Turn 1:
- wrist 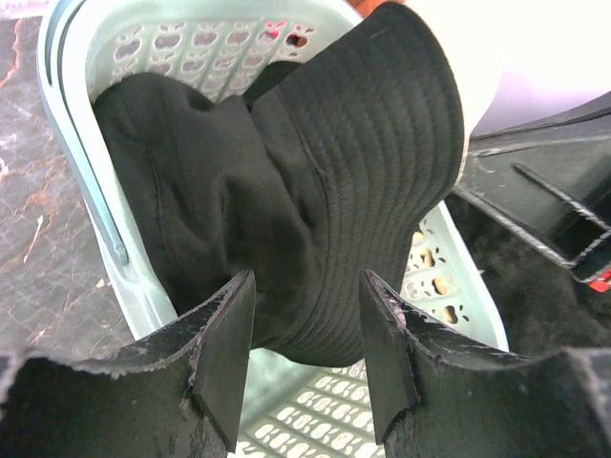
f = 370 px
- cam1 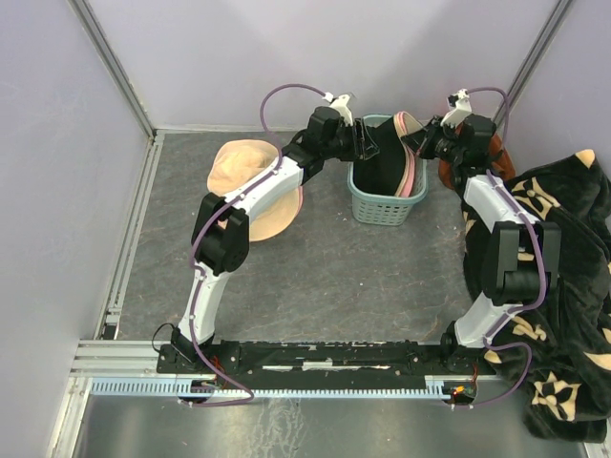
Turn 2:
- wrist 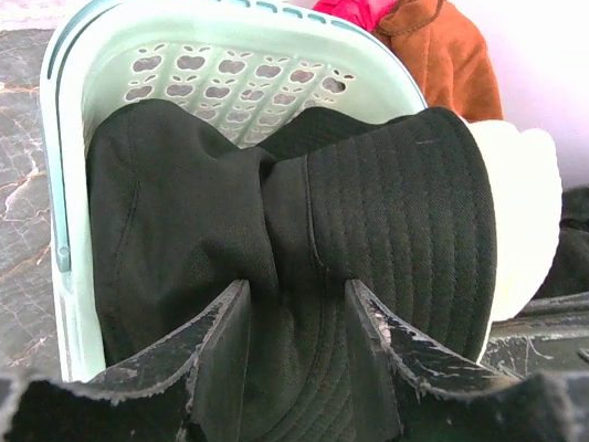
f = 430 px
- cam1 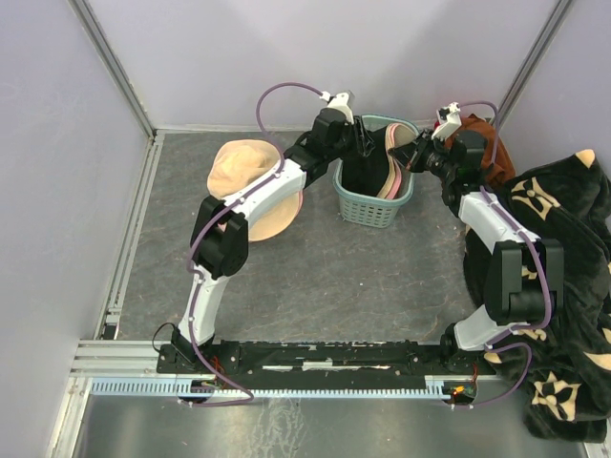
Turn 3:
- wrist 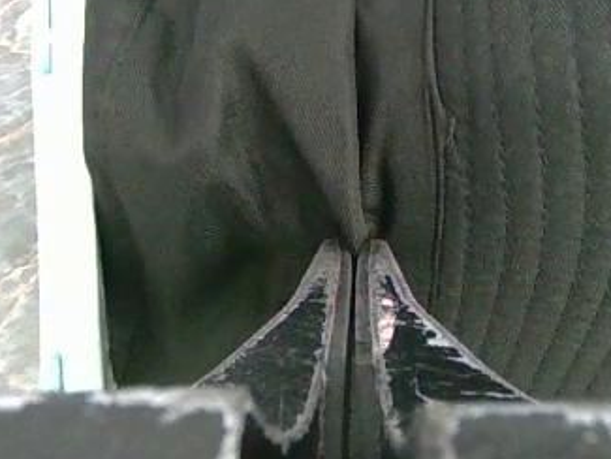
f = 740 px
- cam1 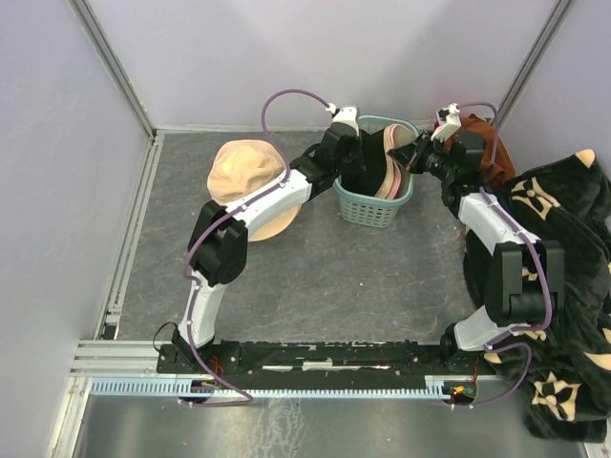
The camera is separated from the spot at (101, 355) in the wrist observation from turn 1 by 10.3 in.
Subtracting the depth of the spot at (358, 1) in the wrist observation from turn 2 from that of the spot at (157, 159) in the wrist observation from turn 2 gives -10.0 in.
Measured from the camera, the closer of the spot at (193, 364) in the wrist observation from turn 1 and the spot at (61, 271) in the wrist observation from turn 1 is the spot at (193, 364) in the wrist observation from turn 1.
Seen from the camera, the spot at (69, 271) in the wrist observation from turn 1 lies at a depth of 10.4 in.
